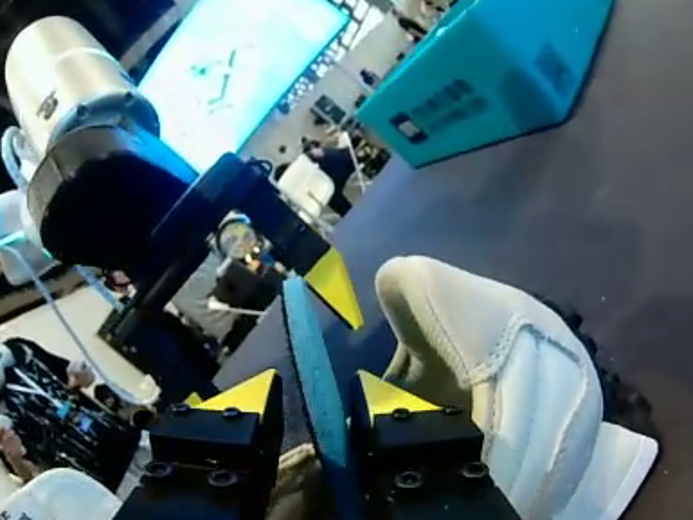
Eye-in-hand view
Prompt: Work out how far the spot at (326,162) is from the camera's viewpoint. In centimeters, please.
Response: 364.7 centimeters.

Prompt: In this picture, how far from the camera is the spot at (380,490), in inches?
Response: 2.7 inches.

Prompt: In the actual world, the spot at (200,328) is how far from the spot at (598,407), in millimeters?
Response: 3299 millimeters.

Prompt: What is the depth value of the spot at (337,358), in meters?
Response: 0.397 meters.

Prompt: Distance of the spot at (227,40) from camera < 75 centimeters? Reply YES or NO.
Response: NO.

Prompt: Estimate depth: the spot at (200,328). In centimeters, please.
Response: 306.4 centimeters.

